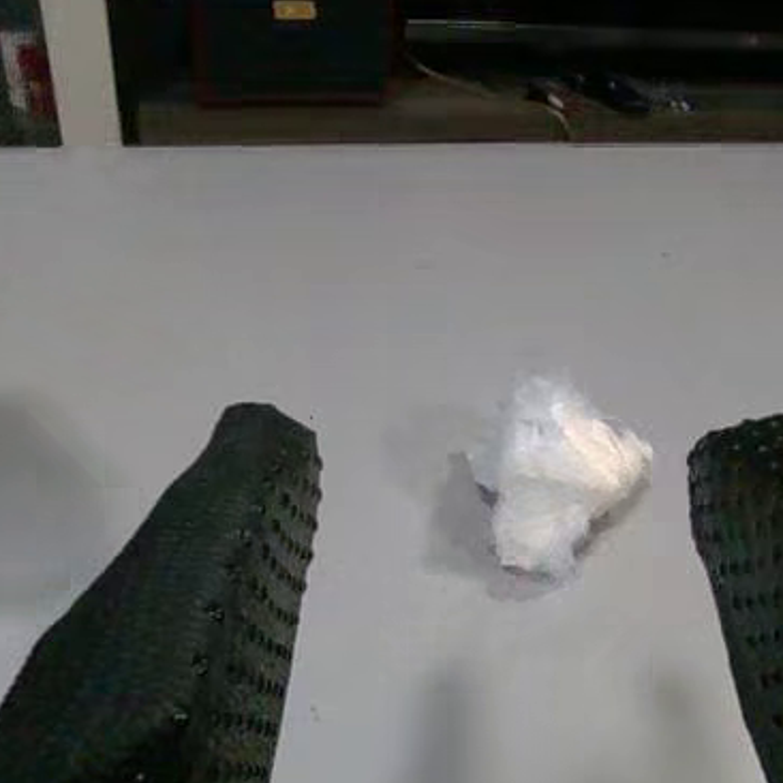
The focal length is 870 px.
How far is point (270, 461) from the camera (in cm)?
8.5
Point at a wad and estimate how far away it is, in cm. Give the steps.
Position in the image: (548, 471)
Opposite edges: (494, 552), (598, 414)
Span in pixels = √((598 - 494)² + (552 - 414)²) = 173 px
Actual span ≈ 5.2 cm
Distance = focal length · actual span / span in pixels = 870 · 5.2 / 173 = 26.2 cm
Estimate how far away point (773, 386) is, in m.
0.37
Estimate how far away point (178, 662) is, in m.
0.06
